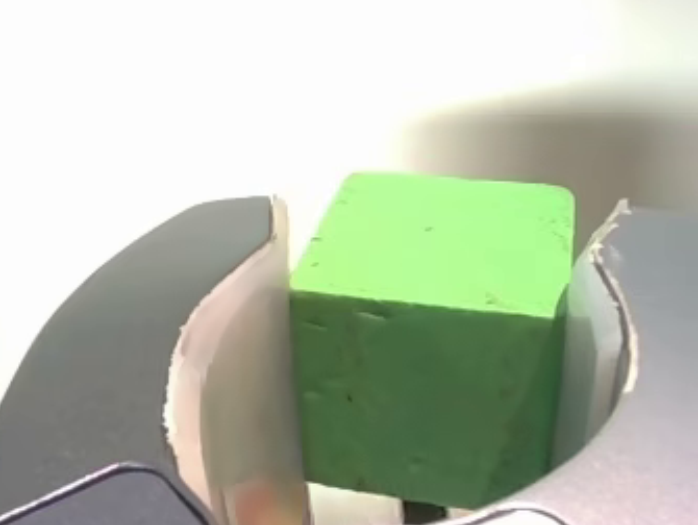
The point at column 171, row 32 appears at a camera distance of 24.1 cm.
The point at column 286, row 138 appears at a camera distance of 25.0 cm.
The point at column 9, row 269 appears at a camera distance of 29.8 cm.
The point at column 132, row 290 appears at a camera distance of 9.7 cm.
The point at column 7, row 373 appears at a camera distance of 32.5 cm.
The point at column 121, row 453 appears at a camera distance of 7.5 cm.
